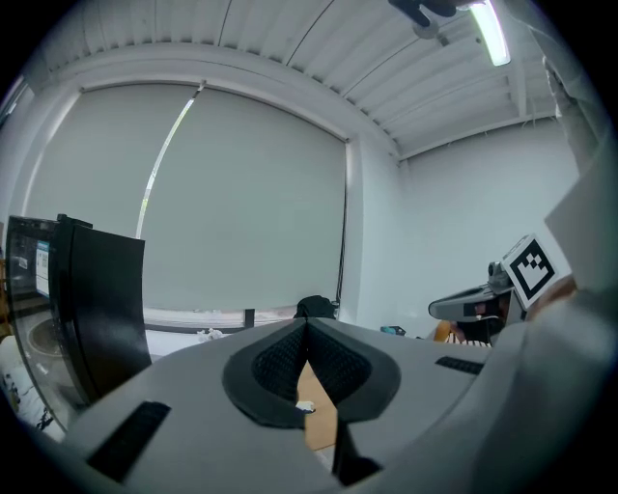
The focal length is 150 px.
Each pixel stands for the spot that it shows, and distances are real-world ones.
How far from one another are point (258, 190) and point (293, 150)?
558 mm

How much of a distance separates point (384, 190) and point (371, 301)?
129.6 centimetres

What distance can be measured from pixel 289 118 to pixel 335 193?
931mm

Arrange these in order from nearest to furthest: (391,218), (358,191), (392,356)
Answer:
(392,356) → (358,191) → (391,218)

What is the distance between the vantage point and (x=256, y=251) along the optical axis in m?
1.037

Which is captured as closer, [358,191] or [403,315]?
[358,191]

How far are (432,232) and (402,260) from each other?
544 millimetres

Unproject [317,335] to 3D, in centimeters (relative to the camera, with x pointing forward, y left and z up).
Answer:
(8.8, -0.8, -5.8)

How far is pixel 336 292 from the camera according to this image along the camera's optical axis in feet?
4.723

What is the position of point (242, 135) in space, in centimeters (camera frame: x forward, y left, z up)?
(96.6, 50.7, 93.2)

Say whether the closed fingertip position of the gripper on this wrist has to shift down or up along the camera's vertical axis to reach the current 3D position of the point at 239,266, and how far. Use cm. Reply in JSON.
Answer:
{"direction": "down", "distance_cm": 7.7}

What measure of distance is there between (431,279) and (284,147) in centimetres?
220.4

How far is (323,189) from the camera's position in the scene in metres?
1.369

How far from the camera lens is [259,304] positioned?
3.401 ft

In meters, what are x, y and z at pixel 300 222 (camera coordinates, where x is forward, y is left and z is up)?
(1.233, 0.033, 0.224)

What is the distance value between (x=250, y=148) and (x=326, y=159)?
0.798m

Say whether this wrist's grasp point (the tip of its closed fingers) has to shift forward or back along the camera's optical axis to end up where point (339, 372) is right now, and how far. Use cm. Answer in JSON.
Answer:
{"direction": "back", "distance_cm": 4.3}

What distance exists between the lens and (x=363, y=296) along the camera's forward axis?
4.232 ft

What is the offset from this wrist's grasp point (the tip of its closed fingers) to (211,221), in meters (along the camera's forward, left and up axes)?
(0.770, 0.634, 0.237)

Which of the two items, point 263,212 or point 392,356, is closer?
point 392,356

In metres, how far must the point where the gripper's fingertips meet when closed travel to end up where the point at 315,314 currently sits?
1.099

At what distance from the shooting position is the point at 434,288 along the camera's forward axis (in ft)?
4.603

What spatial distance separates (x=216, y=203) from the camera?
894mm

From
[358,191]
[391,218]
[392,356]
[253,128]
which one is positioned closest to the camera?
[392,356]

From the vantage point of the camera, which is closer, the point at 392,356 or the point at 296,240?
the point at 392,356

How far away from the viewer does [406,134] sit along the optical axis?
150.8cm

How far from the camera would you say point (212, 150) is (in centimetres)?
85.9
